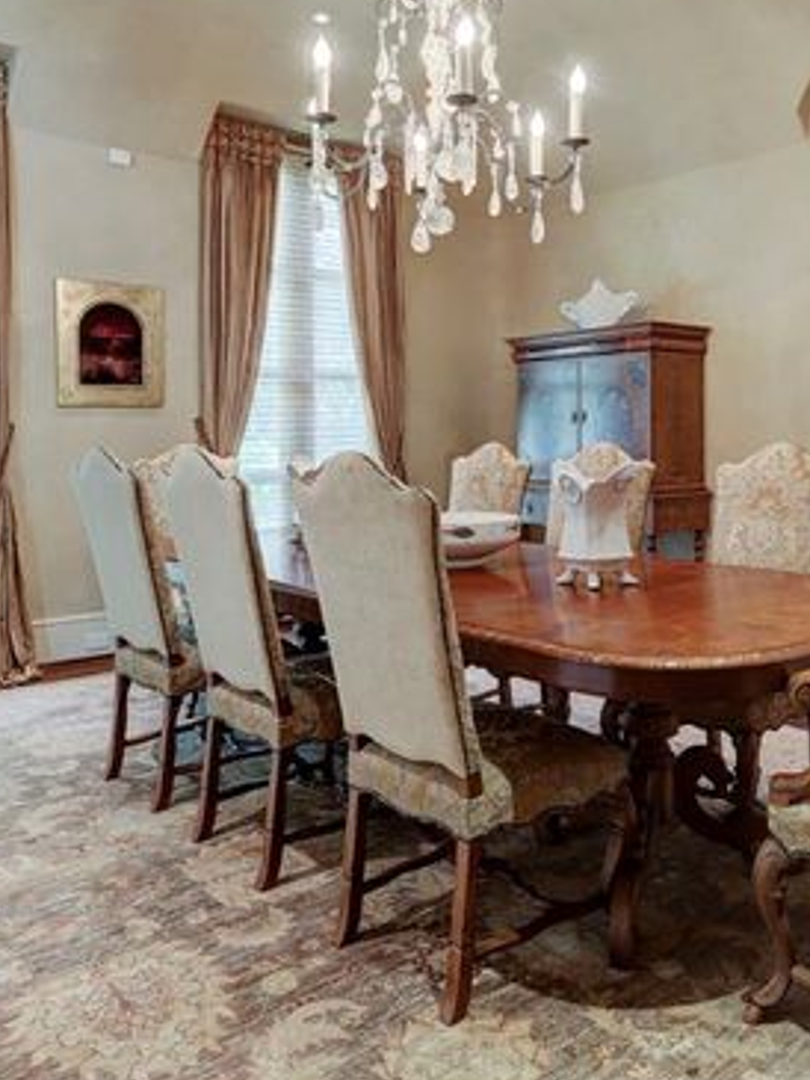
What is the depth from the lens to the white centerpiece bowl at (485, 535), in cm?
290.6
